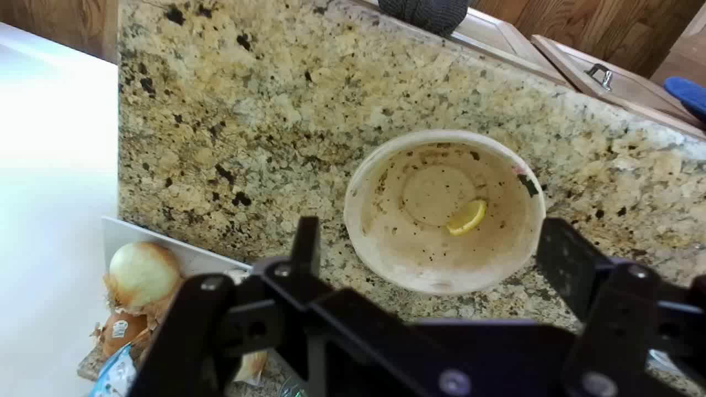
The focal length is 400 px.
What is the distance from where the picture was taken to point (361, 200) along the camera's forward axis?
44.5 centimetres

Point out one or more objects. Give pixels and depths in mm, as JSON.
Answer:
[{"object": "yellow wedge", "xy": [466, 217], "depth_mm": 467}]

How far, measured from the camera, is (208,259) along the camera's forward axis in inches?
22.93

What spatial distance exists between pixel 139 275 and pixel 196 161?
0.173m

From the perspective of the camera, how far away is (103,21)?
1.344 m

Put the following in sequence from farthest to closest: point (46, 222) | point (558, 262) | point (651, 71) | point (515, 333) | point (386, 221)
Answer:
1. point (651, 71)
2. point (46, 222)
3. point (386, 221)
4. point (558, 262)
5. point (515, 333)

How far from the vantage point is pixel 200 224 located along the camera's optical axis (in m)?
0.583

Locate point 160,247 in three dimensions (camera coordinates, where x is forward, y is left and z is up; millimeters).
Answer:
(571, 275, -69)

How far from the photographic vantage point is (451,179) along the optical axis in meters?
0.461

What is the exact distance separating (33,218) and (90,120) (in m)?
0.408

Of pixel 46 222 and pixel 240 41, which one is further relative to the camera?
pixel 46 222

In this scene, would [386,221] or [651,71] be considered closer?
[386,221]

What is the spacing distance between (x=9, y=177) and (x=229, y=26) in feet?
3.118

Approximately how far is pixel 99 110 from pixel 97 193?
1.224ft

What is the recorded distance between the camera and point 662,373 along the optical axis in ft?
1.839

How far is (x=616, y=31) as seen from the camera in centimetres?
116.9

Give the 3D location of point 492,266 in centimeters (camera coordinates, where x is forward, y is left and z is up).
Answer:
(46.3, -15.7, -7.7)

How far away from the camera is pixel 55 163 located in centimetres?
109.3
